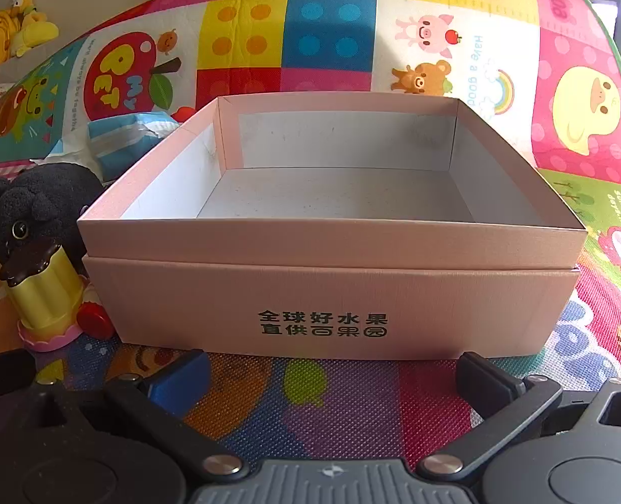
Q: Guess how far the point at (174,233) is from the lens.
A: 4.4 inches
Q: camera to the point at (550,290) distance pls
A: 4.3 inches
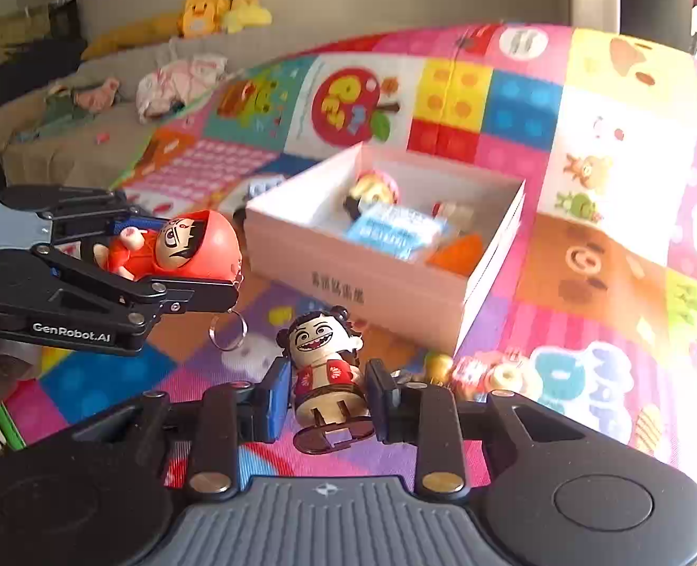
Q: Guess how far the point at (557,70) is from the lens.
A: 16.5 inches
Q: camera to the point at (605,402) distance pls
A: 9.1 inches
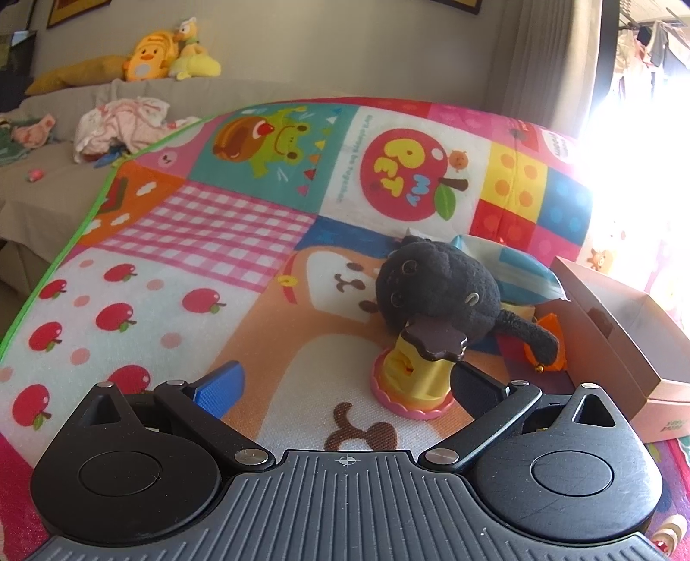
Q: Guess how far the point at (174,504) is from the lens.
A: 1.6 inches
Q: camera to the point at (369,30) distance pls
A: 37.6 inches
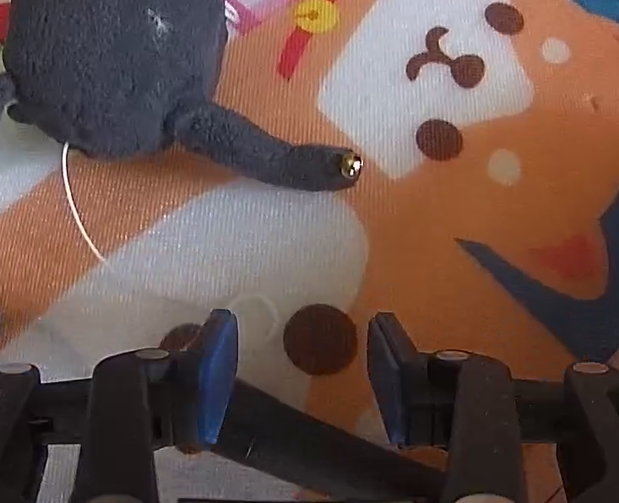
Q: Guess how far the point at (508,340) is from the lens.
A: 7.5 inches
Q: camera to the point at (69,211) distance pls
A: 8.2 inches
